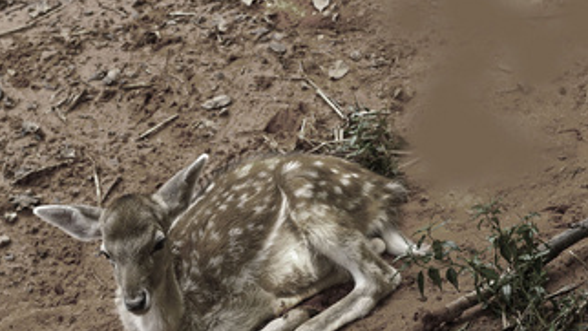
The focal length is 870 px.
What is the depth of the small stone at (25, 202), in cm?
728.5
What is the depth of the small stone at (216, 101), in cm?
758.6
